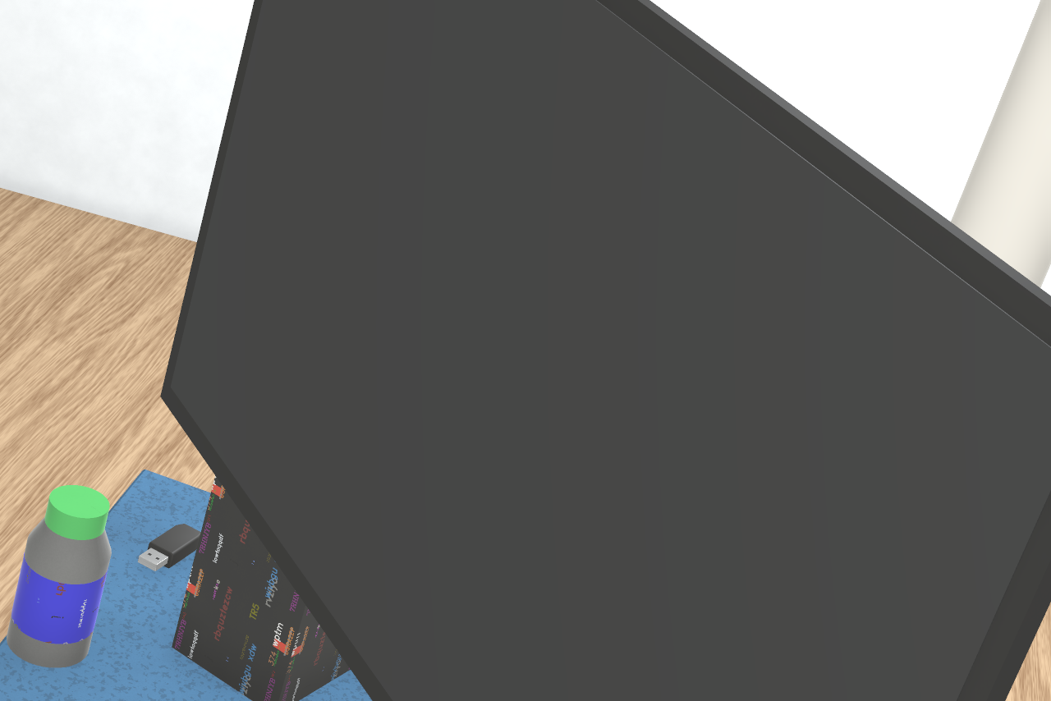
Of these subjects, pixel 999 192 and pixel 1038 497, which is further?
pixel 999 192

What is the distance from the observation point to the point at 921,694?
63.1 centimetres

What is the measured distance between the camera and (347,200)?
36.05 inches

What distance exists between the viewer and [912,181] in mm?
3581

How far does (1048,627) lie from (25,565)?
2.487 metres

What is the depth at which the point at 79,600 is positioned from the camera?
1.084 meters

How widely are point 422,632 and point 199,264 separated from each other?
0.258 m

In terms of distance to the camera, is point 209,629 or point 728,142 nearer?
point 728,142

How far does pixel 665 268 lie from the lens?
732 millimetres

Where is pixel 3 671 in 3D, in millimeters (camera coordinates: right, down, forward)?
(-261, 161, 1085)

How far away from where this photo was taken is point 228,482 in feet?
3.326

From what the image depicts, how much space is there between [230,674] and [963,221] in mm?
450

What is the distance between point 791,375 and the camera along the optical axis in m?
0.679

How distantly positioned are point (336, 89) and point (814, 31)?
8.674 ft

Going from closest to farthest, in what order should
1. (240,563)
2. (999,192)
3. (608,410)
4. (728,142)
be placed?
1. (728,142)
2. (608,410)
3. (999,192)
4. (240,563)

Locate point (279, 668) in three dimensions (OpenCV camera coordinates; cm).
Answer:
(-12.5, 16.2, 110.4)

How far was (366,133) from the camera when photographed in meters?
0.902
